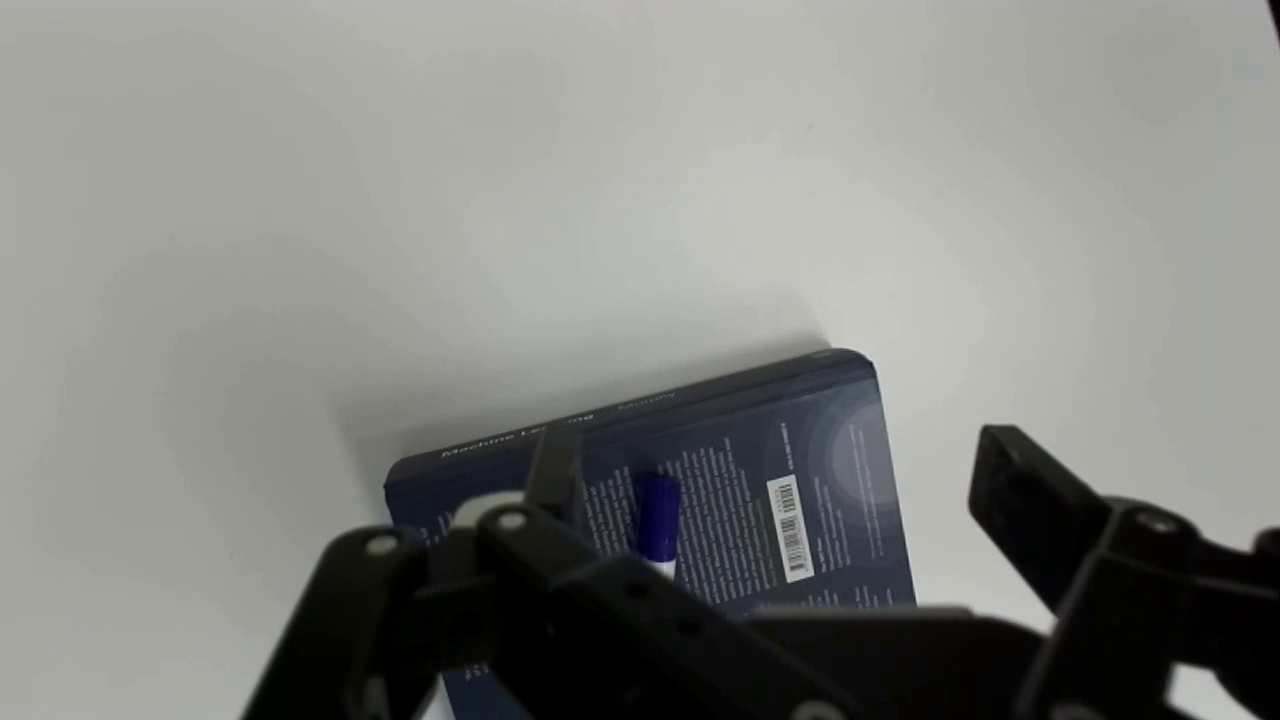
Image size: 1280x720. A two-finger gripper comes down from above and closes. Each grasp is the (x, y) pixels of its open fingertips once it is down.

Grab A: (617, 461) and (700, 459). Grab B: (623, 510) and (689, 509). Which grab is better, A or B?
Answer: B

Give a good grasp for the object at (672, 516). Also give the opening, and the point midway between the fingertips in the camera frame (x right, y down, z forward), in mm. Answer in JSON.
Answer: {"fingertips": [[615, 512], [697, 511]], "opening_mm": 39, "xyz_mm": [6, 70, 343]}

